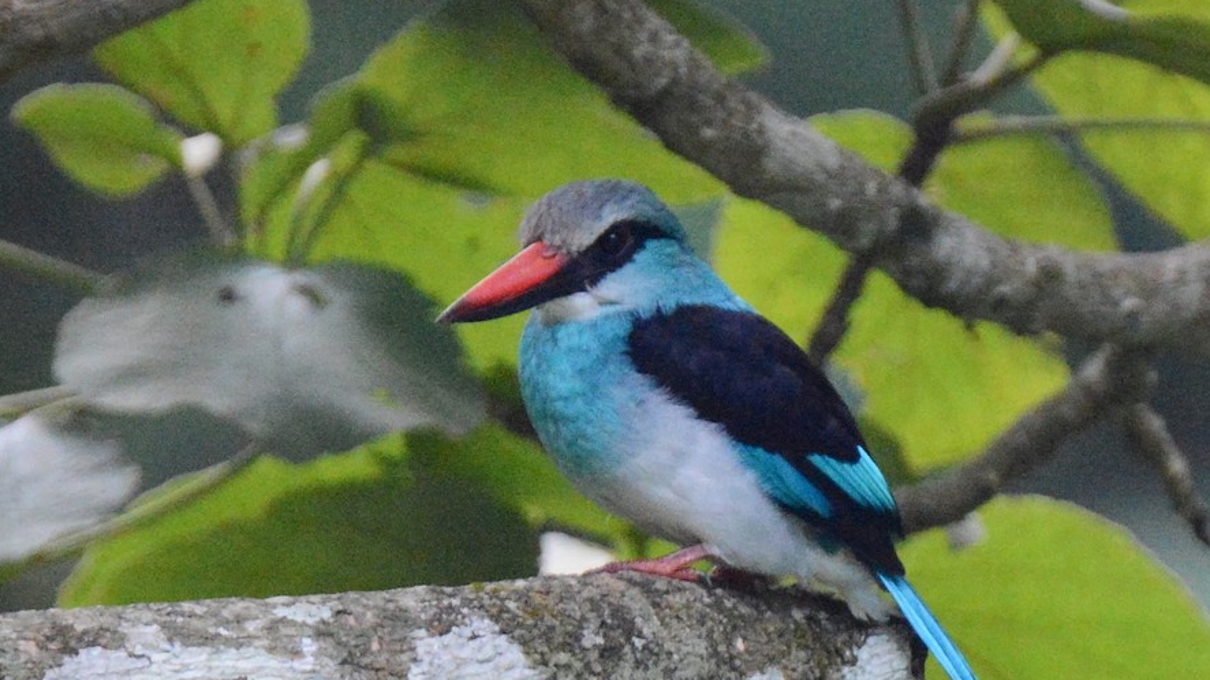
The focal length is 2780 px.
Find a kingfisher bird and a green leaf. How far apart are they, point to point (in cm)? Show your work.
Kingfisher bird: at (695, 411), depth: about 76.8 cm
Green leaf: at (312, 534), depth: about 81.5 cm
Gap across the image: about 11.6 cm
Depth gap = 81.5 - 76.8 = 4.7 cm
Distance = sqrt(gap across the image^2 + depth gap^2) = sqrt(11.6^2 + 4.7^2) = 12.5 cm
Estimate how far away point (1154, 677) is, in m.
0.90
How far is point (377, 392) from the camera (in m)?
0.75
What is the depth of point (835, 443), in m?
0.77
